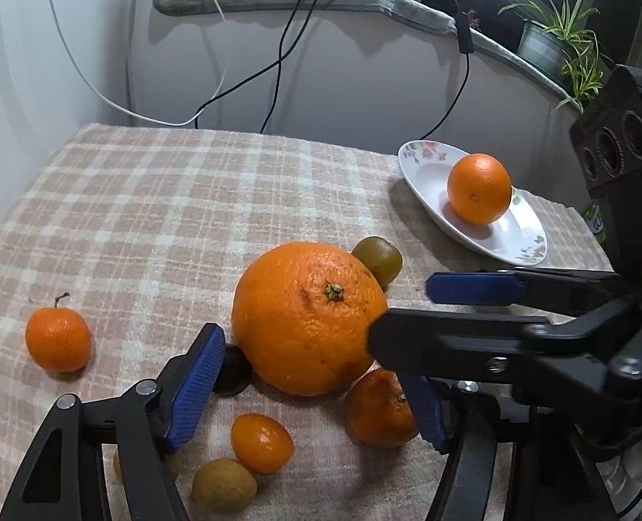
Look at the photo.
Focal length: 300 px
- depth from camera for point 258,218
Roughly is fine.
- The depth is 0.21 metres.
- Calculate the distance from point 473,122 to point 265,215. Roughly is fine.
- I get 0.45 metres.
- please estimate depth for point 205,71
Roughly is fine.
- About 0.35 metres.
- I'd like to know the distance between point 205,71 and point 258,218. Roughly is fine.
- My estimate is 0.31 metres.
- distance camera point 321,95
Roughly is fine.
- About 0.40 metres from the camera.
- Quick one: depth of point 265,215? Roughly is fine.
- Around 0.21 metres.
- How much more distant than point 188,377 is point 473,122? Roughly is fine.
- Depth difference is 0.37 metres.
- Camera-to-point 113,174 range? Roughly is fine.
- It's 0.20 metres away.
